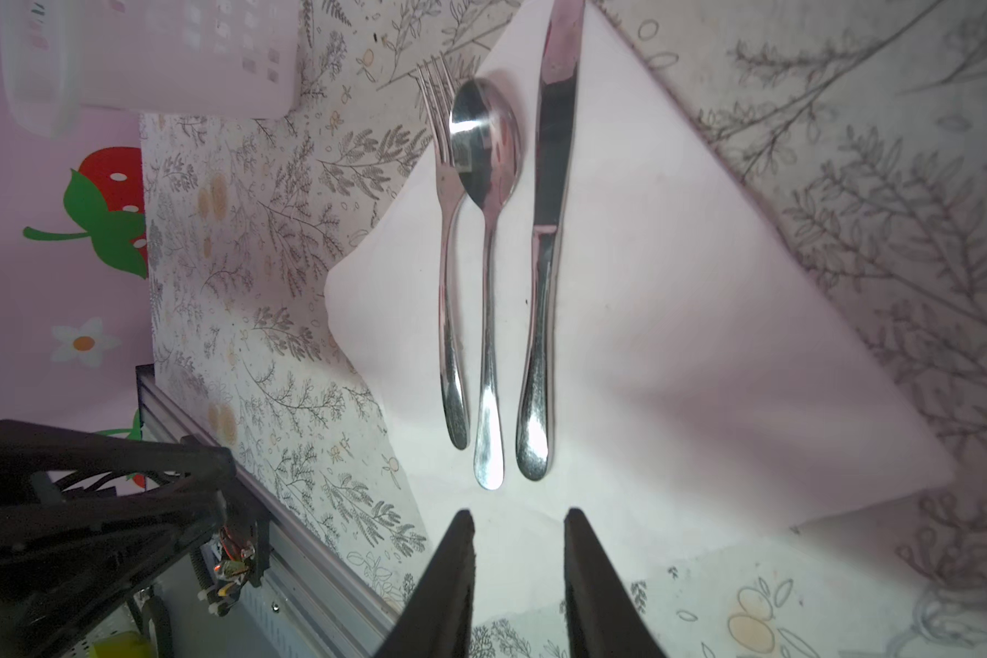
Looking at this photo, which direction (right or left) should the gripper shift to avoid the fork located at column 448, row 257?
Right.
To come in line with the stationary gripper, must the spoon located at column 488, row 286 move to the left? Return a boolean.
False
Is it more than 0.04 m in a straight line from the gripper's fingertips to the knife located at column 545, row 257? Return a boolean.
True
